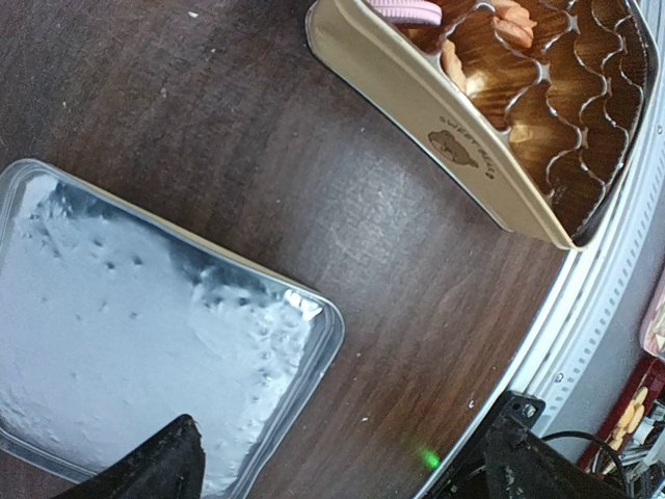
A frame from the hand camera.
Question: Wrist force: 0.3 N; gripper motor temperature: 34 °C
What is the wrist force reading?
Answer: 0.3 N

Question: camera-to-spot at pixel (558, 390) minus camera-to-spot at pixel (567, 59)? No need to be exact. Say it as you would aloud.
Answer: fourteen centimetres

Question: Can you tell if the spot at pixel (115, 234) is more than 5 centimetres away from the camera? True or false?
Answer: true

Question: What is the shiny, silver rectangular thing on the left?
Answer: A metal tray or tin lid

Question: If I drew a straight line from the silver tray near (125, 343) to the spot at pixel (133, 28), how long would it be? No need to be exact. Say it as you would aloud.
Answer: fifteen centimetres

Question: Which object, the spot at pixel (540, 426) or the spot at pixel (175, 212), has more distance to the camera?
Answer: the spot at pixel (540, 426)

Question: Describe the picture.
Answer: An open tin with a bear design and a few treats in its gold insert sits on a dark wood surface near a shiny silver lid or tray, with black gripper fingers at the bottom edge.

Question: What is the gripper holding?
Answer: Nothing

